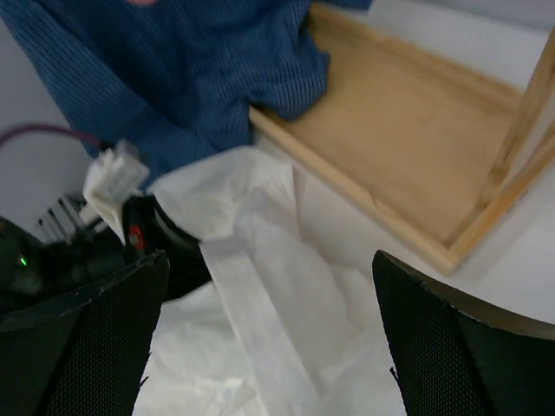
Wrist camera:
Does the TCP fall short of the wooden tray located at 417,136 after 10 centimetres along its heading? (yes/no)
yes
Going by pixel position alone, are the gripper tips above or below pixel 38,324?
above
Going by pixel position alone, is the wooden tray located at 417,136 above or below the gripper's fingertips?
above
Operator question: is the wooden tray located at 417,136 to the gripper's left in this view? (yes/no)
no
